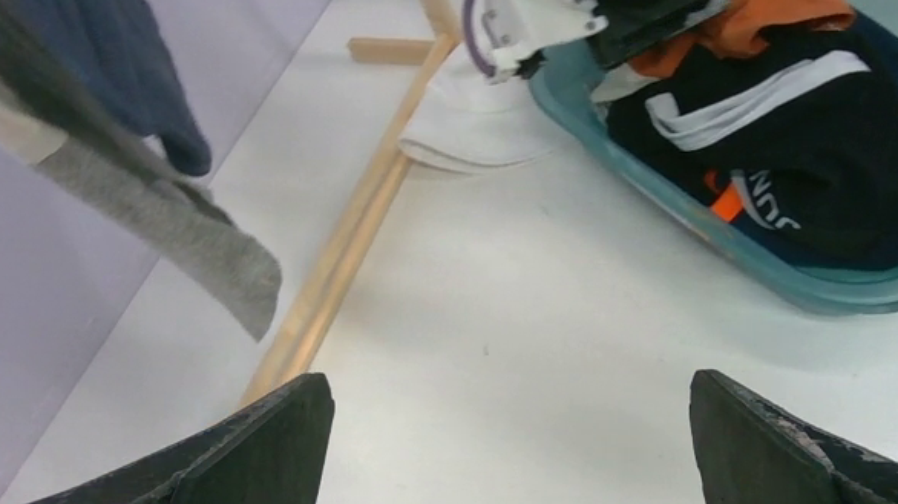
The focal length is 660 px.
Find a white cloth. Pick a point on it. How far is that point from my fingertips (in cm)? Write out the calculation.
Where the fingertips would meet: at (509, 385), depth ≈ 14.9 cm
White cloth: at (477, 130), depth ≈ 61.7 cm
Forward = object depth - fingertip depth = 61.7 - 14.9 = 46.8 cm
Right of the fingertips ≈ -3.6 cm
Down from the fingertips ≈ -17.8 cm
Total distance = √(forward² + right² + down²) = √(46.8² + (-3.6)² + (-17.8)²) = 50.2 cm
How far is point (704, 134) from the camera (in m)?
0.472
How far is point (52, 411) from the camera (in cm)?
62.1
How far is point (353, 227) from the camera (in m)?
0.594
